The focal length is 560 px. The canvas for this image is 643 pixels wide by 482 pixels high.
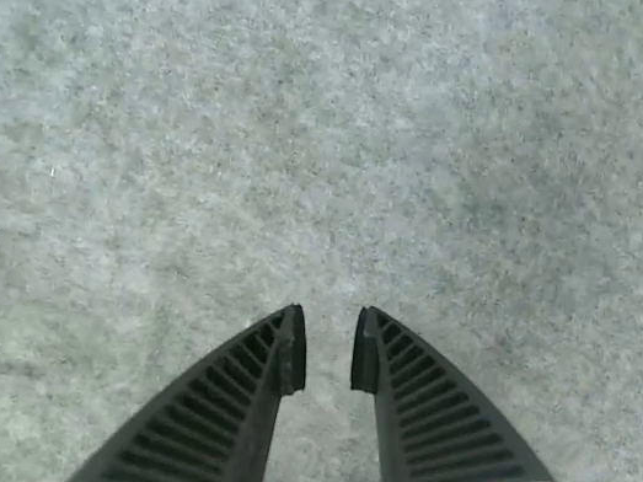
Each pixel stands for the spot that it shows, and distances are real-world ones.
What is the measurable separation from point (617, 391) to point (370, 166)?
6.98 inches

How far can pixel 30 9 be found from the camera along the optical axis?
0.775 feet

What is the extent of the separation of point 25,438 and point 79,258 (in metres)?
0.08

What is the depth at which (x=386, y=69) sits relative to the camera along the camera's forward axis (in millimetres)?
259

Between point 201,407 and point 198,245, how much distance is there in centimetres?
16.3

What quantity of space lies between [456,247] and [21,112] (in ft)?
0.67

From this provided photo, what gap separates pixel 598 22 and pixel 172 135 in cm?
21.1

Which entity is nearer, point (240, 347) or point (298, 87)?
point (240, 347)

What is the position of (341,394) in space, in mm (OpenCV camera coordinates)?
(10, 74, 272)

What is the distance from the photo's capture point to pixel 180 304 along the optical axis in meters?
0.26

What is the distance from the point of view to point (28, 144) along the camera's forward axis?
0.24 m

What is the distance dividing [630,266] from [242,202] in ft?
0.66

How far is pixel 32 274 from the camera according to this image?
9.74 inches

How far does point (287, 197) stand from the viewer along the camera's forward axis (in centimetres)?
25.9

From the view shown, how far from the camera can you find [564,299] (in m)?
0.28

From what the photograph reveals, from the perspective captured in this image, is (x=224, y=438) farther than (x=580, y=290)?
No

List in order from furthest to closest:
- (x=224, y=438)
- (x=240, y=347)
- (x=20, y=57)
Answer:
(x=20, y=57)
(x=240, y=347)
(x=224, y=438)

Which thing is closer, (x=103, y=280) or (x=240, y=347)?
(x=240, y=347)

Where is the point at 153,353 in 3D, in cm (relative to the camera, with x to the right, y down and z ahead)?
(-7.6, 5.1, 25.7)

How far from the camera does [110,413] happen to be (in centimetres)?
25.8

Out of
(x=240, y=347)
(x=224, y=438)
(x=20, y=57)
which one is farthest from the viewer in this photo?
(x=20, y=57)

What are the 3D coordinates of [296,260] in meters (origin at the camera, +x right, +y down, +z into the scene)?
(-0.012, 0.009, 0.262)

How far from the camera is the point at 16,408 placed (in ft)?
0.83
